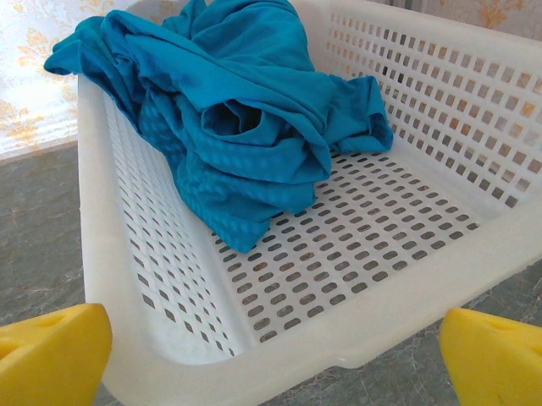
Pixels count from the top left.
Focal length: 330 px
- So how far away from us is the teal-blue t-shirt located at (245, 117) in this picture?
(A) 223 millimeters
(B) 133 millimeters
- A
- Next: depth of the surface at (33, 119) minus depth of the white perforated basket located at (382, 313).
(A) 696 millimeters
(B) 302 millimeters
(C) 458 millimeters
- B
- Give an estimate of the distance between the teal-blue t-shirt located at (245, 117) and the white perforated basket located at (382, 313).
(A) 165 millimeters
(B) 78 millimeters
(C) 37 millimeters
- A
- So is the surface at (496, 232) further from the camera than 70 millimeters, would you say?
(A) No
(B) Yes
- B
